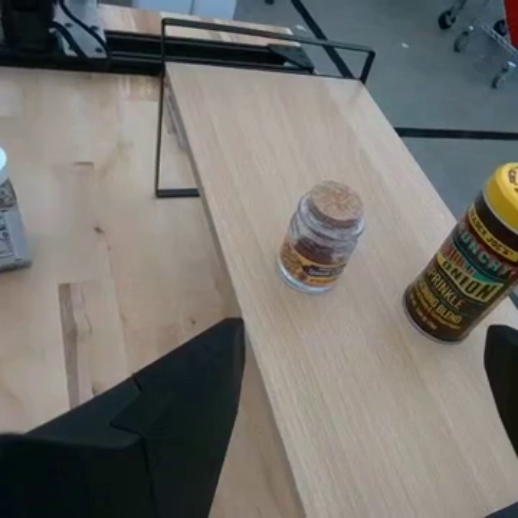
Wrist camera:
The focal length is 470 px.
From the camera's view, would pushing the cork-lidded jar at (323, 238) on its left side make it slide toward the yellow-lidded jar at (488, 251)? yes
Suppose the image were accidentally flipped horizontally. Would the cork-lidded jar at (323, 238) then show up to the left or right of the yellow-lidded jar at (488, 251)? right
